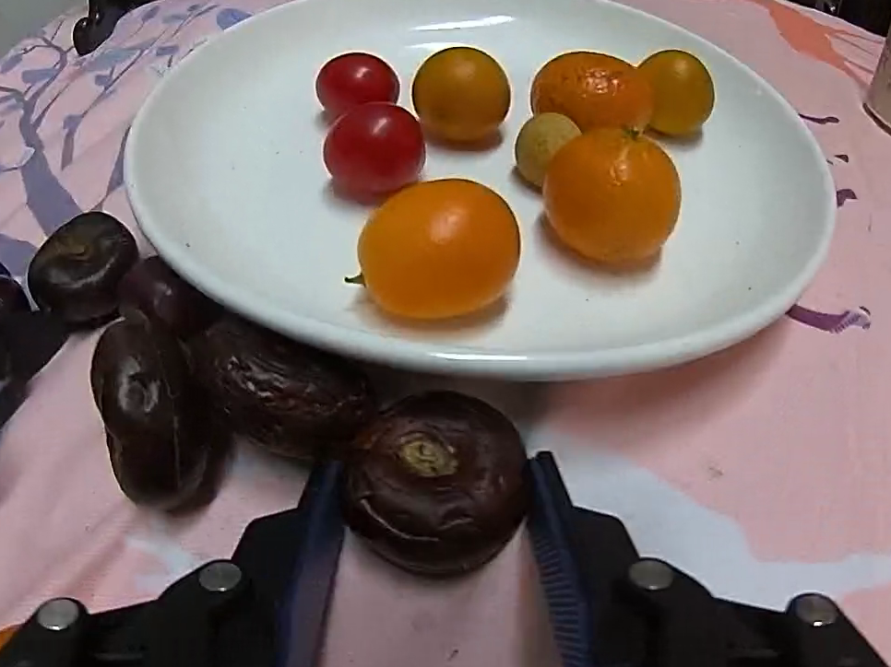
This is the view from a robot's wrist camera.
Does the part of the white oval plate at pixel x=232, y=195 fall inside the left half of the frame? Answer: yes
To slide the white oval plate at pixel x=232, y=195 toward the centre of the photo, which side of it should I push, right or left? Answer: left
